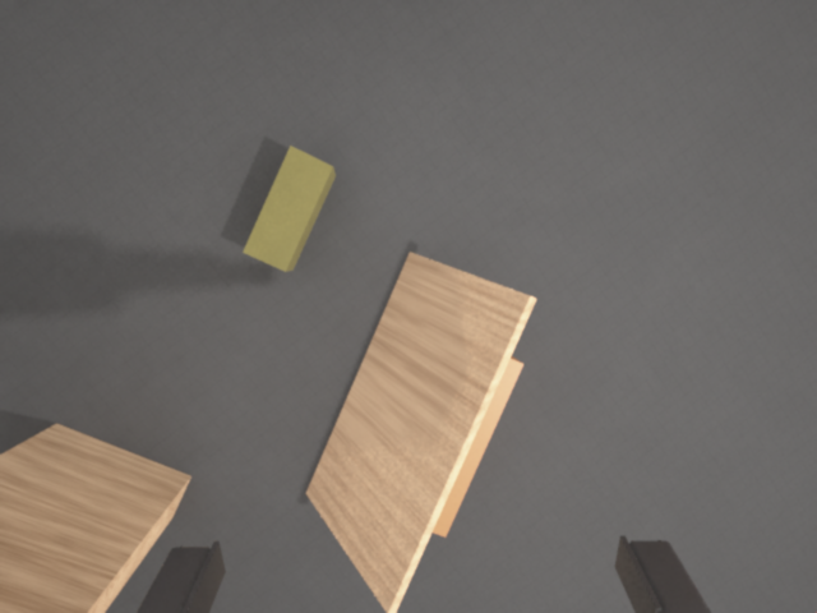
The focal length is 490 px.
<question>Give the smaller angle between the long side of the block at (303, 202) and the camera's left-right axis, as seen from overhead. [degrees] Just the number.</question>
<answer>65</answer>
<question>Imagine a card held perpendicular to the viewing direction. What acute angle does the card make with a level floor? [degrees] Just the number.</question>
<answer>8</answer>
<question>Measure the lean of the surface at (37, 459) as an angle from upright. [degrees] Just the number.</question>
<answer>0</answer>
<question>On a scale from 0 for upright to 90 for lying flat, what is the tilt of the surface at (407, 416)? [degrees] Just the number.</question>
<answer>32</answer>
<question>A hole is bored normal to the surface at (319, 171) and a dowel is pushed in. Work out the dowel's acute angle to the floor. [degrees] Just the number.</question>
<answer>90</answer>
